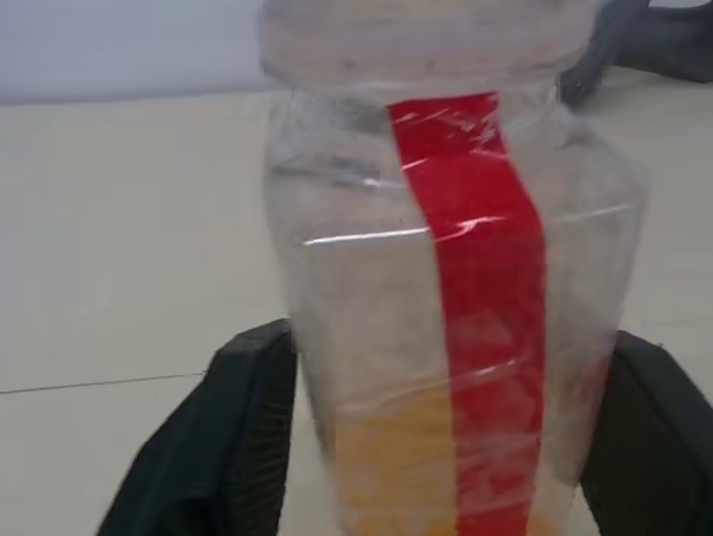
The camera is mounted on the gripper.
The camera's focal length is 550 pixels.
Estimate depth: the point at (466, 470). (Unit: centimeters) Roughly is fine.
7 centimeters
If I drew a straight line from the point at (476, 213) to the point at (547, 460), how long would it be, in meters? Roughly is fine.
0.04 meters
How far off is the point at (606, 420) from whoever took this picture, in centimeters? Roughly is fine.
7 centimeters
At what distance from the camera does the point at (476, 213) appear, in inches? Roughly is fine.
3 inches
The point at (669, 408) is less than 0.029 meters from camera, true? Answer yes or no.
no
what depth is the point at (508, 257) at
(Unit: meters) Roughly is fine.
0.06 meters
